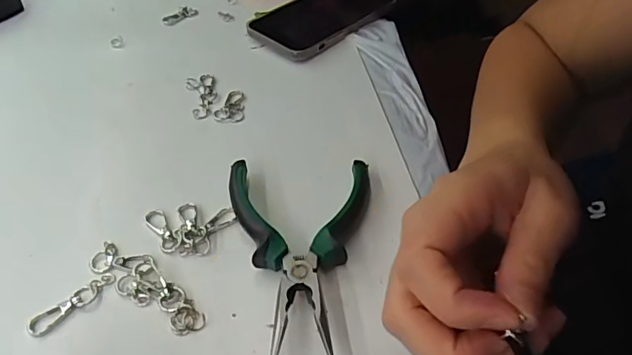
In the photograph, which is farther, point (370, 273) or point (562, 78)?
point (562, 78)

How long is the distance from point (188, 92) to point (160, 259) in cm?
18.5

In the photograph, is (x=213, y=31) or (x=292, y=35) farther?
(x=213, y=31)

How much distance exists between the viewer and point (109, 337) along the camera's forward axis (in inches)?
11.58

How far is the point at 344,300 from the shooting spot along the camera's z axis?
30.7cm

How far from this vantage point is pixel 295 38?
1.593ft

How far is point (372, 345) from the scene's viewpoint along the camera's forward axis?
0.284 m

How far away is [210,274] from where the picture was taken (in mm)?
320

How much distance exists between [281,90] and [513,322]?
13.62 inches

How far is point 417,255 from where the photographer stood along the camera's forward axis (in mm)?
176

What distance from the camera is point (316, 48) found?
0.482 meters

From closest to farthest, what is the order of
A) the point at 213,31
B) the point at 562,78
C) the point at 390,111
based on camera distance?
the point at 562,78 → the point at 390,111 → the point at 213,31

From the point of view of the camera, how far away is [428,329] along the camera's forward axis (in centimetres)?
18.2

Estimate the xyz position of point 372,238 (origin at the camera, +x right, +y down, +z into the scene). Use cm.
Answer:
(3.7, 4.0, 33.3)

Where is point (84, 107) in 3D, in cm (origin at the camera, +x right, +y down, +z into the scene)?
(-20.5, -6.2, 45.5)

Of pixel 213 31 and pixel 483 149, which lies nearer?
pixel 483 149

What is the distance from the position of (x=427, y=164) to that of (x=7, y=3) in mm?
476

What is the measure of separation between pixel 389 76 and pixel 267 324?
0.846ft

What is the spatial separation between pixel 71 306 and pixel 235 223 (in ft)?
0.355

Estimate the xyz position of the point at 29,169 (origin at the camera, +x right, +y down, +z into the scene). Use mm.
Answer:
(-232, -7, 417)

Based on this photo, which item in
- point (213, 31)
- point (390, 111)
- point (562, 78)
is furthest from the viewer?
point (213, 31)

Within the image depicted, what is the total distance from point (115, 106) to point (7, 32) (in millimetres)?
206

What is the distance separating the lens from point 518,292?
17.2 cm
